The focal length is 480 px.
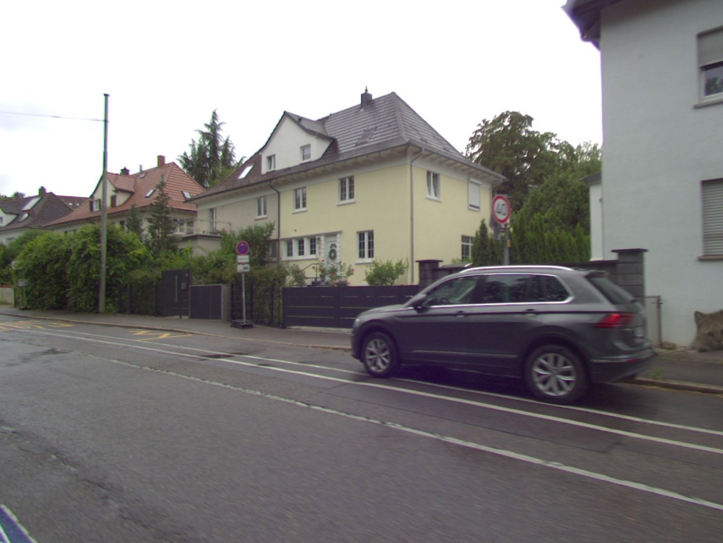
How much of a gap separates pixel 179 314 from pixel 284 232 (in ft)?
35.1

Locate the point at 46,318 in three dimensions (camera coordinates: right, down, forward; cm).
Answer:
(-1349, 195, 2114)

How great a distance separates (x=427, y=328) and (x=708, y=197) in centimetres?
686

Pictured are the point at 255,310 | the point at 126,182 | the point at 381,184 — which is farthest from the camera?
the point at 126,182

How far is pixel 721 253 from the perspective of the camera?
366 inches

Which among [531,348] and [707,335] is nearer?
[531,348]

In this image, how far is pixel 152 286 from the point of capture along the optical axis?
20216 mm

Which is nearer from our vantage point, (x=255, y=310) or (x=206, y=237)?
(x=255, y=310)

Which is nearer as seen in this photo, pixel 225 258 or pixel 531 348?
pixel 531 348

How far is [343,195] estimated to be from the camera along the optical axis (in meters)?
25.2

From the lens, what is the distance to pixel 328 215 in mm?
25551

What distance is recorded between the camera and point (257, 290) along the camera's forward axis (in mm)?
15936

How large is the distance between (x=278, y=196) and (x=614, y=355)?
24937 mm

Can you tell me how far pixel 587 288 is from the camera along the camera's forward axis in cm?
574

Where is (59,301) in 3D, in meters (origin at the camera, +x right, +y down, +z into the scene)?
(-15.03, 1.46, 24.61)

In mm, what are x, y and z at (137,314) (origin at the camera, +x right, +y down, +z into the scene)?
(-9548, 1771, 20950)

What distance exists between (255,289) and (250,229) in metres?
11.1

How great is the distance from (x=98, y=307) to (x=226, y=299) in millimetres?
8839

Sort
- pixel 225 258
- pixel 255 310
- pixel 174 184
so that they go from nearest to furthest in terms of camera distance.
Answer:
pixel 255 310 < pixel 225 258 < pixel 174 184

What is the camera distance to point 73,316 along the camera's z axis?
22621 millimetres

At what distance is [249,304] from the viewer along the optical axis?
1621 cm

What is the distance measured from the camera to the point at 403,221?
2218 centimetres

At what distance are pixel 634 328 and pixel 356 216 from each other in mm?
19370
